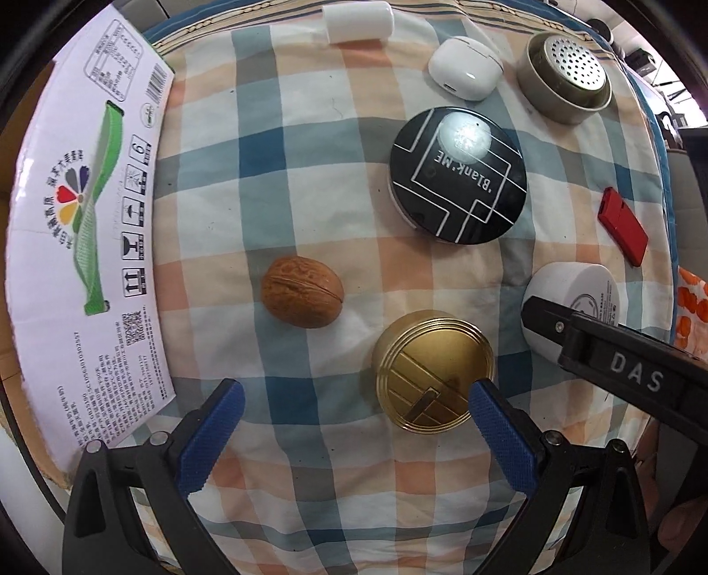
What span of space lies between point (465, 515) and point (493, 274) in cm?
21.0

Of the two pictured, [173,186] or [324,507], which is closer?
[173,186]

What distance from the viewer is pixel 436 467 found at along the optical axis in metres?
0.168

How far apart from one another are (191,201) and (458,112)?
0.597ft

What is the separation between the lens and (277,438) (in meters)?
0.159

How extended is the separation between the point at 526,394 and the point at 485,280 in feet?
0.314

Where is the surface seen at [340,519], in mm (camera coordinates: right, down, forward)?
(-13, 178, 170)

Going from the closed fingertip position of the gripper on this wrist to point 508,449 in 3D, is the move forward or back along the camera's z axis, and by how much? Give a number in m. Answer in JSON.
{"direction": "back", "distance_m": 0.060}

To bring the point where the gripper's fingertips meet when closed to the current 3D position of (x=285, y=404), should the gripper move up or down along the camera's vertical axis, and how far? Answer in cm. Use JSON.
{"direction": "down", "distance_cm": 3.0}

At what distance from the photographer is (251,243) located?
148 millimetres

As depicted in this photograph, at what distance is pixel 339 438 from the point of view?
0.519 ft

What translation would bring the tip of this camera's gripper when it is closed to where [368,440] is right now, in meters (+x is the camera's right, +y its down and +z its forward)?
(0.008, 0.055, 0.029)

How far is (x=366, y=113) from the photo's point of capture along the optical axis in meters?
0.140

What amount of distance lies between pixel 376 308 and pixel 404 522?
0.620ft

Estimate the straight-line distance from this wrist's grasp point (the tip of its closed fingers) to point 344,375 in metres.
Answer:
0.029

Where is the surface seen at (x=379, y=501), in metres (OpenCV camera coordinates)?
(0.018, 0.151, 0.165)

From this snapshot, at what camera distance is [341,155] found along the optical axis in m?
0.141

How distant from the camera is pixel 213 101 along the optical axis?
0.442 ft

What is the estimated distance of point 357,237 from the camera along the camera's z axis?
146 millimetres

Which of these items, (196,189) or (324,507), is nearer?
(196,189)

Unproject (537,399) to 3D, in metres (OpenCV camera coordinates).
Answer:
(0.139, 0.075, 0.165)

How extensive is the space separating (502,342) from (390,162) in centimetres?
13.4

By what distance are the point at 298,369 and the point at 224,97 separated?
0.642 ft

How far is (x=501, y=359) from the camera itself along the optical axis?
0.537 feet
